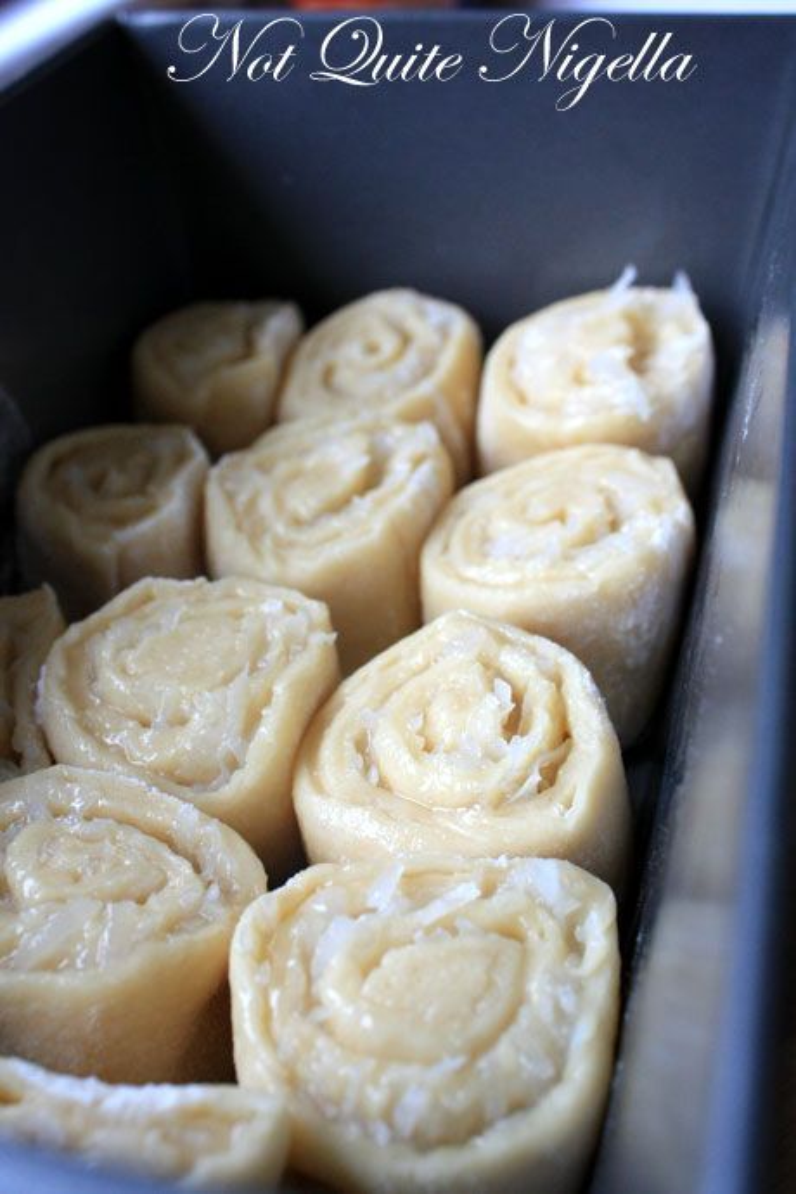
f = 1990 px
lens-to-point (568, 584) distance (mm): 374
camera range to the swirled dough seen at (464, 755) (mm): 341
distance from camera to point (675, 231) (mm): 442
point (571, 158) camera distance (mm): 439
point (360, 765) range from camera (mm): 349
